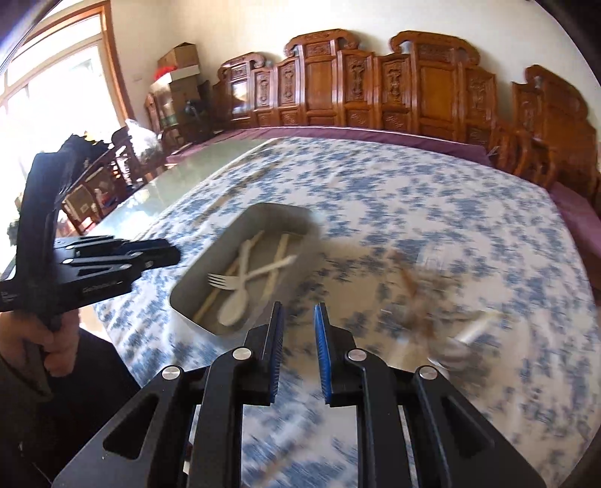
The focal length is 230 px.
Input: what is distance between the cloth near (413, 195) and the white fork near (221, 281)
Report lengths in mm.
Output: 375
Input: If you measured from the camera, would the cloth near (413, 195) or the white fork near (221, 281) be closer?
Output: white fork
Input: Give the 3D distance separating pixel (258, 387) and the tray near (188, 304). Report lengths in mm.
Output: 238
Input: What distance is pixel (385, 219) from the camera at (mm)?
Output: 360
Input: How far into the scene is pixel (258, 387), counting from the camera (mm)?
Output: 65
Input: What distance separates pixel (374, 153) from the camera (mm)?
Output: 573
